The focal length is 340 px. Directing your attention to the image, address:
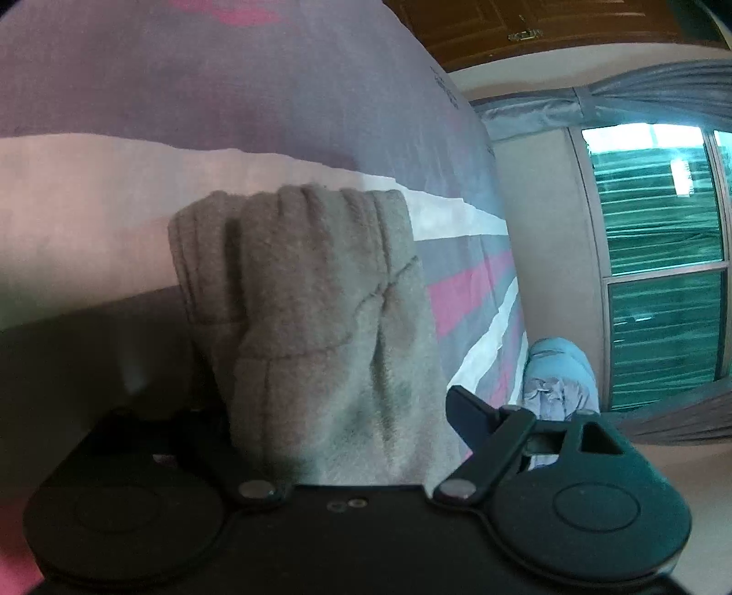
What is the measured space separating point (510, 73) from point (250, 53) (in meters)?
1.68

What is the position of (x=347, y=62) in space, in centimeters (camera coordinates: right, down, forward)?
(-0.8, -17.0, 18.2)

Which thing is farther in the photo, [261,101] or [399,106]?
[399,106]

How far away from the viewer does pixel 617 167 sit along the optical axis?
46.67 inches

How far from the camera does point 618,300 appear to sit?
4.488 feet

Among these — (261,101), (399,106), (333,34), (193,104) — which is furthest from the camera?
(399,106)

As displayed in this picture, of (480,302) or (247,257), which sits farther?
(480,302)

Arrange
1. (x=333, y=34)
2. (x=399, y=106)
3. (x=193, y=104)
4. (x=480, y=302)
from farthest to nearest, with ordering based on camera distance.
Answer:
(x=480, y=302), (x=399, y=106), (x=333, y=34), (x=193, y=104)

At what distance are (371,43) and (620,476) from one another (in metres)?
0.32

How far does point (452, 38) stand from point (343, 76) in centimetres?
167.6

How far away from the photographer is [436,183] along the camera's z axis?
0.33 metres

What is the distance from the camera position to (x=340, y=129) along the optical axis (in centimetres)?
16.9

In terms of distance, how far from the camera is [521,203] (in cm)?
137.4

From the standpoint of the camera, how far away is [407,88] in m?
0.29

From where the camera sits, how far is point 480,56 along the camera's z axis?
3.946ft

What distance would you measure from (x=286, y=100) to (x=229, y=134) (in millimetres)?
44

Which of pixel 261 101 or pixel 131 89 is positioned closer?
pixel 131 89

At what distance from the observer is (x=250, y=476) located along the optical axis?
0.07 metres

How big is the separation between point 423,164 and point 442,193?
0.06 meters

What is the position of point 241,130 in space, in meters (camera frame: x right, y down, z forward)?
(-0.044, -0.069, 0.108)

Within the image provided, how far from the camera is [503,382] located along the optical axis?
586mm

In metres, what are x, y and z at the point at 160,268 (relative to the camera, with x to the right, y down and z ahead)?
(-0.056, -0.013, 0.084)

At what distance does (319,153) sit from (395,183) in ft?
0.31
